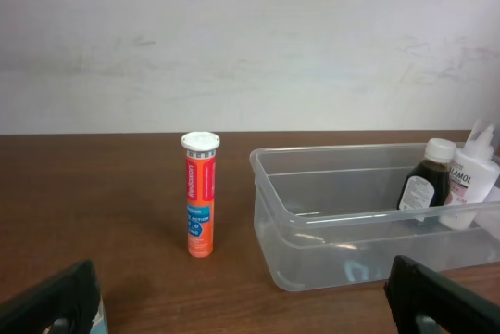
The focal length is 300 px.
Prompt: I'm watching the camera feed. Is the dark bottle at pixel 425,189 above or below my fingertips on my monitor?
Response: In the photo, the dark bottle at pixel 425,189 is above the fingertips.

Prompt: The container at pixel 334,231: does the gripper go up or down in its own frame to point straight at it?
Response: The gripper should go down.

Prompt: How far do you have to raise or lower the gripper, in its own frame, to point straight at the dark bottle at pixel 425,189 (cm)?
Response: You'd move 11.4 cm down.

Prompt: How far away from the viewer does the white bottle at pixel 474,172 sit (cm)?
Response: Maybe 36.2 cm.

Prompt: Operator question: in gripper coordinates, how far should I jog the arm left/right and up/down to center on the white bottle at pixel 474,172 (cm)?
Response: Shift 27.7 cm right and 9.2 cm down.

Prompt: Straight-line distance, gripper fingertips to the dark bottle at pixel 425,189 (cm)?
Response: 35.2 cm away.

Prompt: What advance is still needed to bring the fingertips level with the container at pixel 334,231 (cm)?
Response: 13.8 cm.

